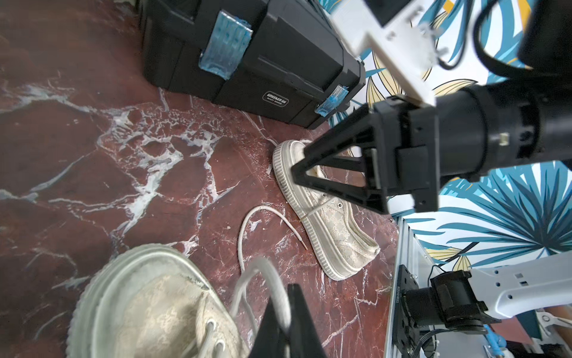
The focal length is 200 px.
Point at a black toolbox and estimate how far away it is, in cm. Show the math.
Position in the image: (296, 62)
Opposite edges: (144, 64), (363, 64)
Apparent size = 363 - 144 = 219 px
Actual size ≈ 38.9 cm
Depth = focal length * actual size / apparent size = 200 * 38.9 / 219 = 35.5 cm
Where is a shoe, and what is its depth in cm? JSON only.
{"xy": [344, 248], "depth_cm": 31.9}
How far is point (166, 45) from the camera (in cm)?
24.1
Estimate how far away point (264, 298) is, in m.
0.254
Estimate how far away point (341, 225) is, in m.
0.331
